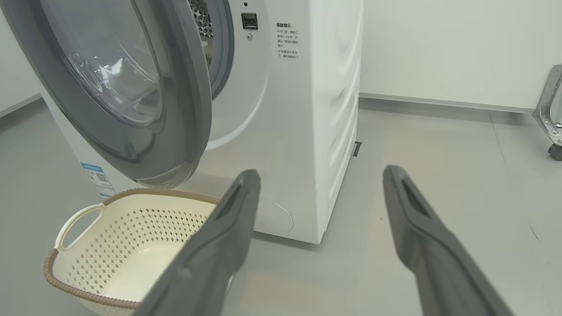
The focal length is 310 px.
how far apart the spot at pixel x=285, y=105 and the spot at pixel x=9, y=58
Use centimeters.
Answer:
134 cm
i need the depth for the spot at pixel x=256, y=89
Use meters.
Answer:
0.50 m
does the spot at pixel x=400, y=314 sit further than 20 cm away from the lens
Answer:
yes
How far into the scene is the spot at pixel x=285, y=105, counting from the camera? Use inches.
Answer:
19 in
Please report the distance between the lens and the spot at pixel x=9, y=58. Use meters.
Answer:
1.28 m
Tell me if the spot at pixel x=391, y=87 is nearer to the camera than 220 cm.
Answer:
yes
